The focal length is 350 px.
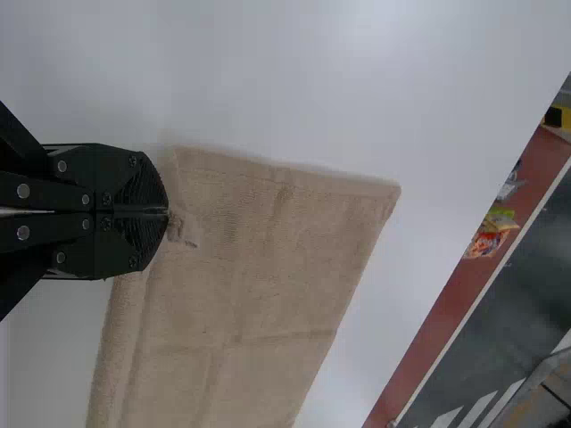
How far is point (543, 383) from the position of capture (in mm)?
5466

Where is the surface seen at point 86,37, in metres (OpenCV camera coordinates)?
(-0.111, -0.096, 0.193)

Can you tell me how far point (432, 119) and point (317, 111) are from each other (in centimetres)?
14.1

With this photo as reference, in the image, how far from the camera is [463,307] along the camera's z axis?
9.104 ft

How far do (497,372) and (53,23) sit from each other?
5405 millimetres

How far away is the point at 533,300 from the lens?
360.5 centimetres

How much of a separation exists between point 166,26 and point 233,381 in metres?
0.365

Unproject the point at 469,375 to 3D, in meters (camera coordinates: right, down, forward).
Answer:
(2.036, 1.824, 3.821)

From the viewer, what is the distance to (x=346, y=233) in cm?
37.5

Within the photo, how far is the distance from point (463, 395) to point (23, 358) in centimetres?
490.4

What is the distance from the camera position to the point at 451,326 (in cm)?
285.9

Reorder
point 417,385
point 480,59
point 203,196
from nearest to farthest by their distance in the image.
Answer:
point 203,196, point 480,59, point 417,385

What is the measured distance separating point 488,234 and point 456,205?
1605 millimetres

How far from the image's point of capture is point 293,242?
1.136 feet

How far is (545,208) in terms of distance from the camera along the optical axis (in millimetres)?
2635

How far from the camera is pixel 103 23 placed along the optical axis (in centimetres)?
19.4

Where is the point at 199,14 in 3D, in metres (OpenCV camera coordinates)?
(-0.053, -0.121, 0.214)

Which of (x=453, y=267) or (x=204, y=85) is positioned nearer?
(x=204, y=85)

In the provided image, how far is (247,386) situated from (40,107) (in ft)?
1.196

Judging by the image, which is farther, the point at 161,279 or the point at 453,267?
the point at 453,267

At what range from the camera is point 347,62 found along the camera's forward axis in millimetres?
278

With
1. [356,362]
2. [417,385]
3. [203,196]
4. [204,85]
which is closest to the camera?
[204,85]

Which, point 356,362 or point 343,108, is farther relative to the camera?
point 356,362
